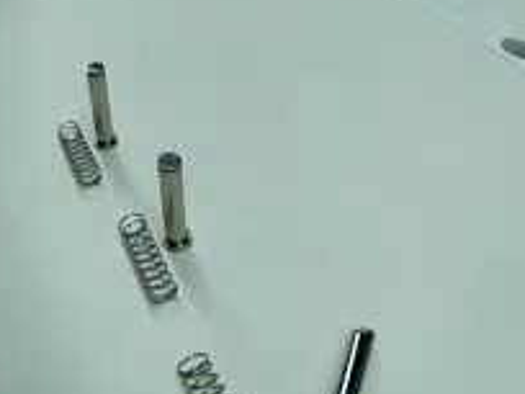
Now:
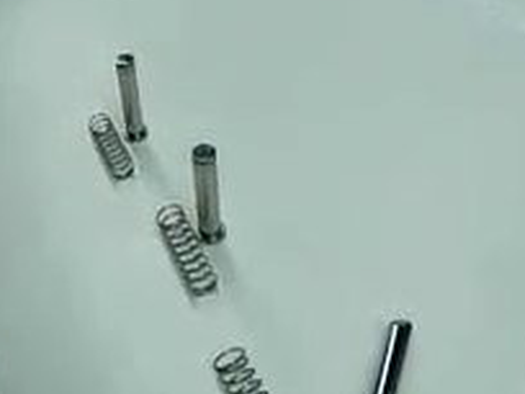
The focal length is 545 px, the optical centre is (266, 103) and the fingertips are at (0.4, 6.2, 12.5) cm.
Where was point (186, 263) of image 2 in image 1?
[146, 271]
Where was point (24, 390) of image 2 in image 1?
out of view
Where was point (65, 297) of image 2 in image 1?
[34, 301]
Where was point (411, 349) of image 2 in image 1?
[372, 357]
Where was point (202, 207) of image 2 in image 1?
[168, 214]
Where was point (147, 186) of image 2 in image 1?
[116, 193]
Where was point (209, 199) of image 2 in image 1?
[175, 207]
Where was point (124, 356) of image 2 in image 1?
[91, 360]
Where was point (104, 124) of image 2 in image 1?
[73, 132]
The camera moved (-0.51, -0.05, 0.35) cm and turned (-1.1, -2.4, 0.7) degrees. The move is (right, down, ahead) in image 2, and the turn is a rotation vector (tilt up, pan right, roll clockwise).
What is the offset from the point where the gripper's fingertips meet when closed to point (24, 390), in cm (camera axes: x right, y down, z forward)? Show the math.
Same point in image 1: out of view, so can't triangulate
Depth by eye ≈ 20.0 cm
Right of the camera ≈ -10.7 cm
Down from the camera ≈ 12.7 cm
From the fingertips = (right, down, depth) - fingertips = (-10.7, 12.7, 20.0) - (0.4, 6.2, 12.5) = (-11.1, 6.5, 7.5) cm
Between the fingers? no
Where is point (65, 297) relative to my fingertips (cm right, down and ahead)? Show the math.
Same point in image 1: (34, 301)
Lens distortion: too large to triangulate
Depth by eye ≈ 24.3 cm
Right of the camera ≈ -9.9 cm
Down from the camera ≈ 9.5 cm
From the fingertips = (right, down, depth) - fingertips = (-9.9, 9.5, 24.3) - (0.4, 6.2, 12.5) = (-10.3, 3.3, 11.8) cm
Between the fingers? no
